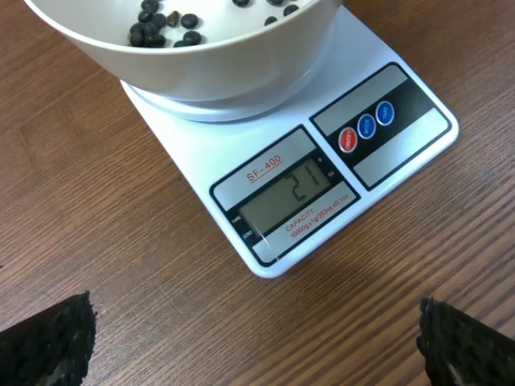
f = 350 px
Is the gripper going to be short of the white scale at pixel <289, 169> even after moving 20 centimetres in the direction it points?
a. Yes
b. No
b. No
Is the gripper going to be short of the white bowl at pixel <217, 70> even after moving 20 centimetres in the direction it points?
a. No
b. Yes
a. No
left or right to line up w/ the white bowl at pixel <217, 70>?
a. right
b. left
b. left
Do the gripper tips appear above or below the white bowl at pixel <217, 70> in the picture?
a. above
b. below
b. below
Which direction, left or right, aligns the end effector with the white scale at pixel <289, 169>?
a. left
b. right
b. right
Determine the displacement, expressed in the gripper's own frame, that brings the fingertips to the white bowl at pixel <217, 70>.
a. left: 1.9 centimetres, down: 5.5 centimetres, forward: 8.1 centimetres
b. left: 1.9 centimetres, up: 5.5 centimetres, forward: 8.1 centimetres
b. left: 1.9 centimetres, up: 5.5 centimetres, forward: 8.1 centimetres
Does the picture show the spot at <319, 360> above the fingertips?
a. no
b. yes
a. no
